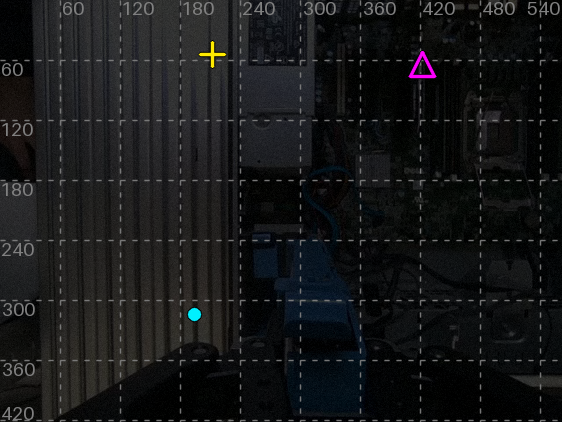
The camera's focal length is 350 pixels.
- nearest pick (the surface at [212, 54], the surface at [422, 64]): the surface at [422, 64]
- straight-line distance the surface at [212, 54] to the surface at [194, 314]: 34.8 centimetres
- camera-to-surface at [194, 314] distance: 46.9 centimetres
